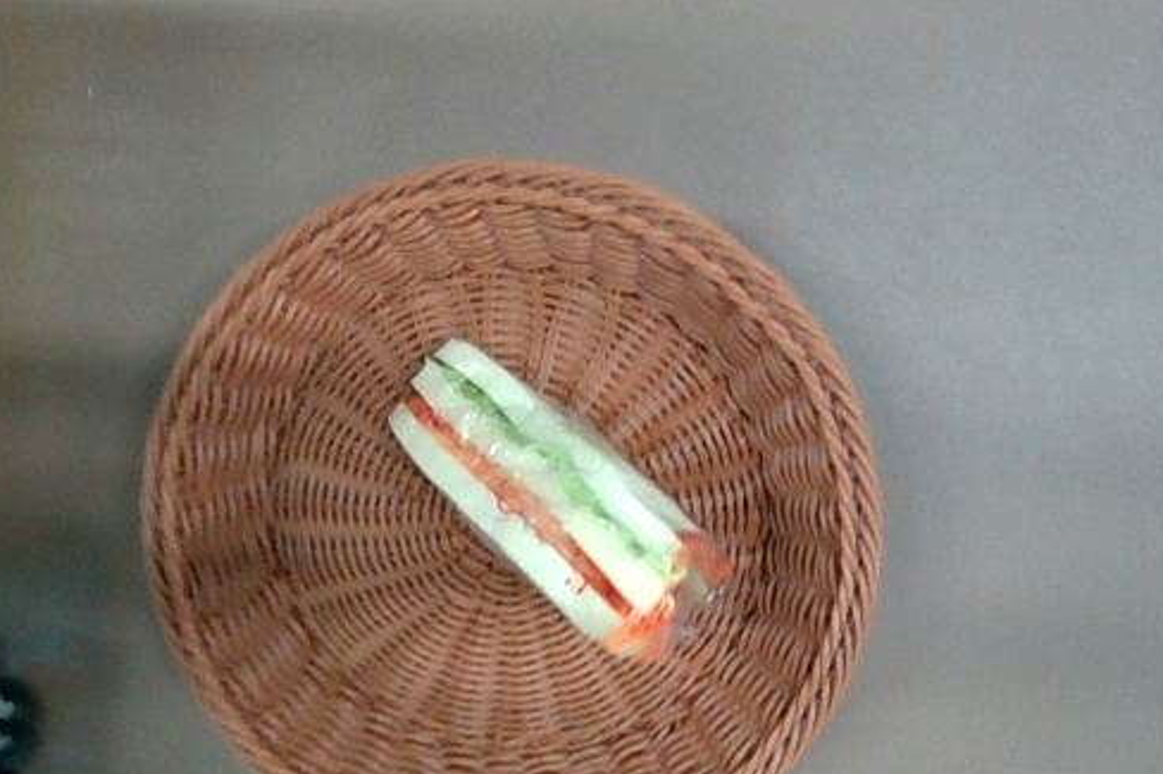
> Would the centre of the photo get closer to the basket near 260,620 if the basket near 260,620 were nudged slightly rightward?
yes
> If this photo were printed as a transparency, would the basket near 260,620 appear on the left or right when viewed face-down?
right
